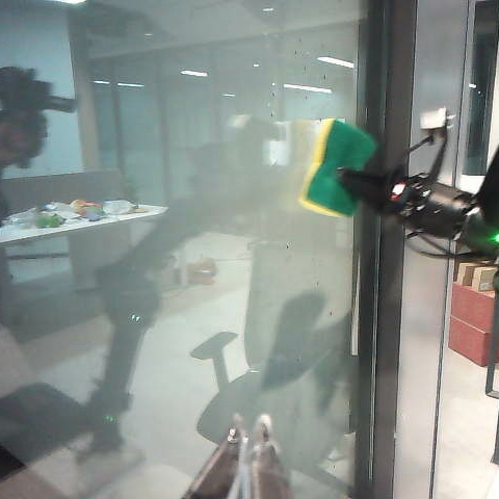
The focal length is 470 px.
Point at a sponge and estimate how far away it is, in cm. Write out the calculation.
Location: (344, 146)
Endpoints: (323, 213), (352, 126)
Apparent size = √((352 - 323)² + (213 - 126)²) = 92 px
True size ≈ 10.8 cm
Depth = focal length · true size / apparent size = 470 · 10.8 / 92 = 55.2 cm
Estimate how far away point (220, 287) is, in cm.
67.1
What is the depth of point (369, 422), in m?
0.853
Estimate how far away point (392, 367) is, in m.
0.801
